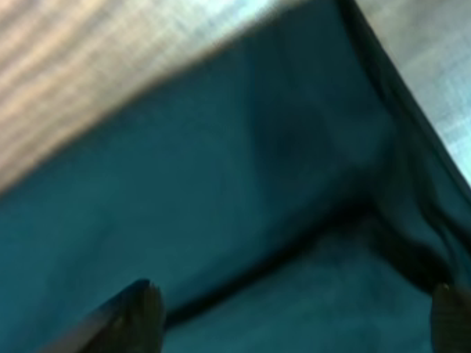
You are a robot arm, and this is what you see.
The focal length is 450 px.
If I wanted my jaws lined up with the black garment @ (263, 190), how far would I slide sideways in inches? 0.5 inches to the left
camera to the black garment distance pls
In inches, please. 6.6 inches
